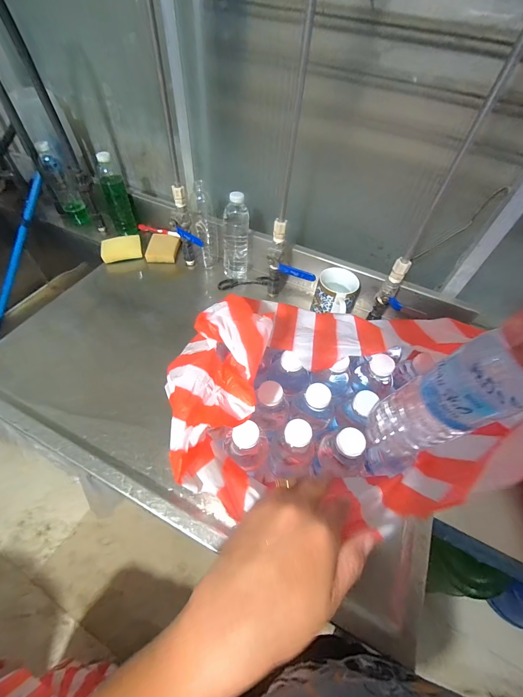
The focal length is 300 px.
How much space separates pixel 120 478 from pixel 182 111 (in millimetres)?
790

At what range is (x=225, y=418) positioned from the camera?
297 millimetres

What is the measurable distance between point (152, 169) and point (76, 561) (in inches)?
55.11

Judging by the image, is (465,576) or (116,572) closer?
(465,576)

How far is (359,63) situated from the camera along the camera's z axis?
63.3 cm

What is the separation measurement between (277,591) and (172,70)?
2.934ft

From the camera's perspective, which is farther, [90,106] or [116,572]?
[116,572]

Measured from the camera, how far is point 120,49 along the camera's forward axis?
2.300 feet

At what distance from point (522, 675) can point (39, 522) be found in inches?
69.38

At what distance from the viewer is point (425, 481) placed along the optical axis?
10.95 inches

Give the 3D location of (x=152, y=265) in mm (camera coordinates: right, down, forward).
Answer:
(-300, -229, 819)

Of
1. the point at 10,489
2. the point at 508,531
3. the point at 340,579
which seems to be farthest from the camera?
the point at 10,489

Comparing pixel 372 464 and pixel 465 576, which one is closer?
pixel 372 464

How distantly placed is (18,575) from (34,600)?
0.113 metres

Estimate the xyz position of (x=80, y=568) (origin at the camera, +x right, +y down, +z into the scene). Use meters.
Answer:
(-0.666, 0.812, 1.097)

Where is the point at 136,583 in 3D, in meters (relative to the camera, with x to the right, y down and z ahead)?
(-0.431, 0.811, 1.028)

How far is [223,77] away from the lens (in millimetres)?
666

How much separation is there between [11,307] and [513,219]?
1423 millimetres

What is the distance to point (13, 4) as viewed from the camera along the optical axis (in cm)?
69.9

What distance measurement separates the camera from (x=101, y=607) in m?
0.992

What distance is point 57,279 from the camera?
3.996 ft

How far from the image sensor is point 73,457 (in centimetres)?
50.0

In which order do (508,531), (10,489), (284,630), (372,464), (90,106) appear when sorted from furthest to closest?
1. (10,489)
2. (90,106)
3. (508,531)
4. (372,464)
5. (284,630)
